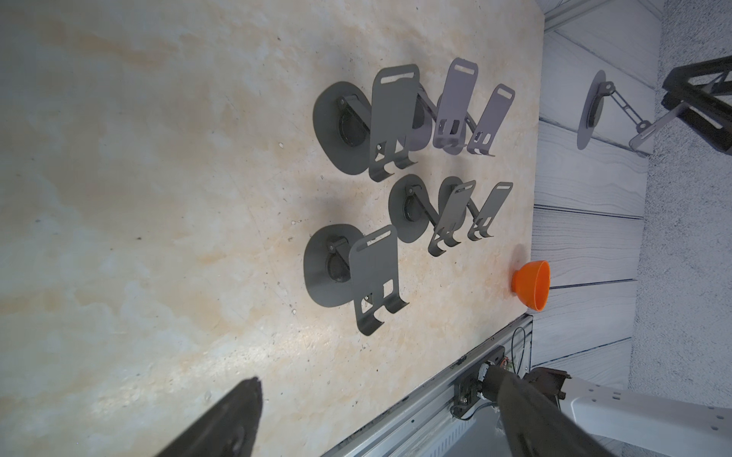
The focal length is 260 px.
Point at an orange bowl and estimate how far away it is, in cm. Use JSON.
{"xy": [530, 281], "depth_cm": 57.1}
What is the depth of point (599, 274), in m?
0.617
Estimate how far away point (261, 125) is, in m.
0.211
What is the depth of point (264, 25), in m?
0.206
